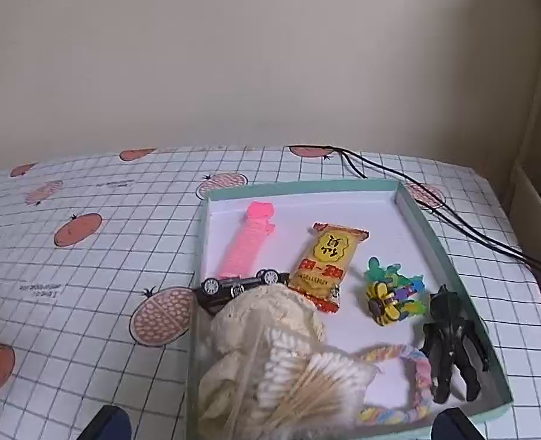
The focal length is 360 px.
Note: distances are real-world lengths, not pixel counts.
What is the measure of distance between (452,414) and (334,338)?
0.648 feet

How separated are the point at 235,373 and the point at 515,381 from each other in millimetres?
231

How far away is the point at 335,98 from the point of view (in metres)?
0.55

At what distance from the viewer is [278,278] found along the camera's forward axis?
27.4cm

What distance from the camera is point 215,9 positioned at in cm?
49.9

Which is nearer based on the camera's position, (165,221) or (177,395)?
(177,395)

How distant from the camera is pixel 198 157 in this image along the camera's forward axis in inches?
21.91

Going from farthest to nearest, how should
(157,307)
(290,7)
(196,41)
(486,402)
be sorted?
(196,41), (290,7), (157,307), (486,402)

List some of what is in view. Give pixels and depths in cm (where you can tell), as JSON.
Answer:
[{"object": "shallow green-rimmed tray", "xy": [386, 254]}, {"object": "pastel rope ring", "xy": [413, 388]}, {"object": "black toy car", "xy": [239, 288], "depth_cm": 25.7}, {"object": "black cord", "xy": [467, 231]}, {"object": "orange snack packet", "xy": [327, 263], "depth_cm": 31.0}, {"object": "colourful bee toy", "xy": [389, 292], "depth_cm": 27.1}]

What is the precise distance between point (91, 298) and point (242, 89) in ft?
1.30

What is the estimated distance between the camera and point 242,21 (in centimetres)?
50.7

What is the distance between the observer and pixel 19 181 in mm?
596

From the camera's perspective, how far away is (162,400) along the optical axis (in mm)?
241

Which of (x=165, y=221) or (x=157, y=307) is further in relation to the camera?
(x=165, y=221)

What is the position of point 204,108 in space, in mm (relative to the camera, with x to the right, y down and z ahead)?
(-111, -194, 595)

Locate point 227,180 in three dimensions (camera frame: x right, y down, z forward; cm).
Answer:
(-5.8, -5.4, 49.0)

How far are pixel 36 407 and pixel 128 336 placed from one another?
4.29 inches

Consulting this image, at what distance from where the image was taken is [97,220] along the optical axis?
44.4cm
